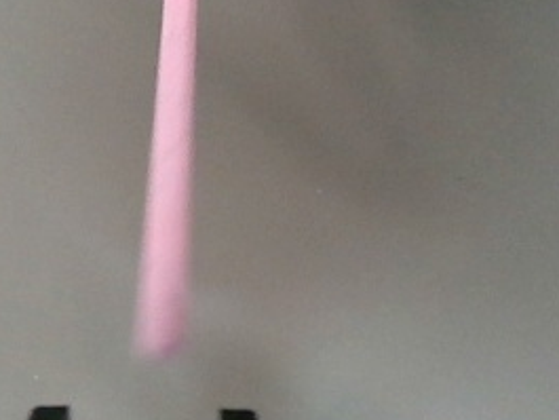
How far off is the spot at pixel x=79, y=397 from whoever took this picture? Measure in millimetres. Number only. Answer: 582
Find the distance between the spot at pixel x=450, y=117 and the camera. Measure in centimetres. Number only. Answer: 36.2
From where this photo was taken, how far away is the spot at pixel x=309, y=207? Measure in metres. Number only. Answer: 0.413
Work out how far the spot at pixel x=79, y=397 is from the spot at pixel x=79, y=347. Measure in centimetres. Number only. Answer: 6.6
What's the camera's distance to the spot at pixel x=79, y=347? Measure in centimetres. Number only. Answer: 53.4
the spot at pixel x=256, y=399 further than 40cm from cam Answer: yes
